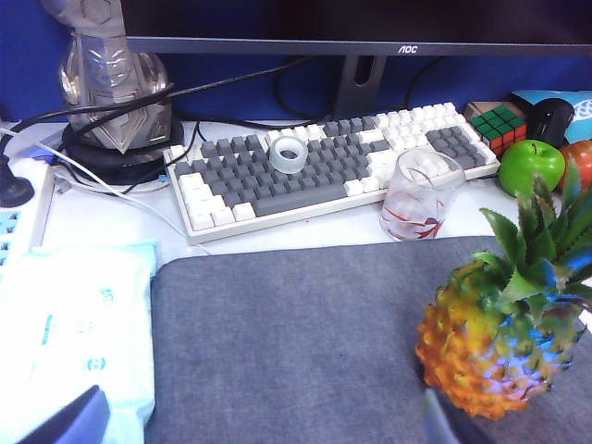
Q1. What's the tape roll's width?
A1. Around 46 mm

Q2. How far back from the lens is the black monitor?
A2. Around 461 mm

Q3. Which one is less deep in the scene, the pineapple or the keyboard near [228, 190]?
A3. The pineapple

Q4. Given the tape roll and the white power strip near [21, 222], return the one farther from the camera.
A4. The tape roll

